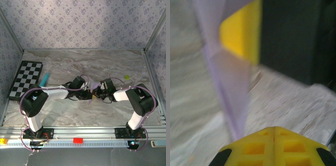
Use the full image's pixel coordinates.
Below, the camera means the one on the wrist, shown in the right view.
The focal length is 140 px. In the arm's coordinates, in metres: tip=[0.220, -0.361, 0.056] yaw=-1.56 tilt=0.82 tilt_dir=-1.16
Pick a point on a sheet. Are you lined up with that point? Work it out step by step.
Sheet: at (229, 86)
Where the gripper would land if lowered vertically: (240, 116)
Gap right in the picture ≈ -0.009 m
Gap up in the picture ≈ 0.029 m
Picture right, in the arm's axes = (cos(yaw), sin(yaw)) = (cos(-1.56), sin(-1.56)) = (0.011, -1.000)
Picture up, in the arm's axes = (-sin(yaw), cos(yaw)) = (1.000, 0.011)
Move = gap right × picture right + gap up × picture up = -0.009 × (0.011, -1.000) + 0.029 × (1.000, 0.011) = (0.029, 0.009) m
Goal = tip + move = (0.220, -0.361) + (0.029, 0.009) = (0.249, -0.352) m
Length of the move = √(0.029² + 0.009²) = 0.030 m
Lined up (within 0.02 m)? 0.030 ≥ 0.02, so no
